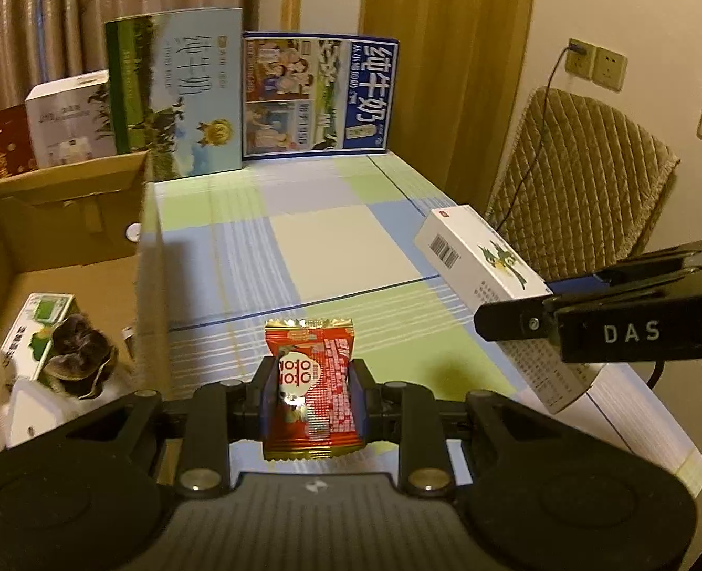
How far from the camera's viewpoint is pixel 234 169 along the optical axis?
61.4 centimetres

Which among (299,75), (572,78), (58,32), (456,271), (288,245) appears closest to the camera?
(456,271)

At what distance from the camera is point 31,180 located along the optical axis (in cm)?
30.2

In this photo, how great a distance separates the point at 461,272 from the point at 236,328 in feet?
0.773

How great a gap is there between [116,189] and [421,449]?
40.5 centimetres

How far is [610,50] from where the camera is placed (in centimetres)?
62.9

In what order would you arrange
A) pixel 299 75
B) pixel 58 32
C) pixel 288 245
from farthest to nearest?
1. pixel 58 32
2. pixel 299 75
3. pixel 288 245

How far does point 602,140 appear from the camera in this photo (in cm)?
69.2

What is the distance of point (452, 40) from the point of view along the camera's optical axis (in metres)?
0.746

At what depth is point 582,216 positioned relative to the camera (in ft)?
2.547

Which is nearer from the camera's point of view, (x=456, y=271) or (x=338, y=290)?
(x=456, y=271)

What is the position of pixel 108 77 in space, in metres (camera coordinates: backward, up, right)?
(-0.416, 0.292, -0.335)

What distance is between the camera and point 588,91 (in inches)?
28.66

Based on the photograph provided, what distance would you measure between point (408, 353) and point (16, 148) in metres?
0.624

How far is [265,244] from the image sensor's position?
469 mm

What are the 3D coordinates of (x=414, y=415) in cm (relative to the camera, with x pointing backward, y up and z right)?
(-9.0, -3.1, 1.5)

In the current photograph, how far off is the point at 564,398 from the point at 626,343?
0.058 m

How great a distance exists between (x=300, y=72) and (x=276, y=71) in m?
0.041

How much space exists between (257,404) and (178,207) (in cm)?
47.9

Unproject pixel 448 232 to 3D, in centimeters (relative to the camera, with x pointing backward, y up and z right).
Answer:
(-20.2, 2.8, 5.2)

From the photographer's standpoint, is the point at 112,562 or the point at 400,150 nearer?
the point at 112,562

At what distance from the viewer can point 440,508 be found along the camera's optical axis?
5.4 centimetres

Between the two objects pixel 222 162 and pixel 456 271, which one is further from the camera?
pixel 222 162
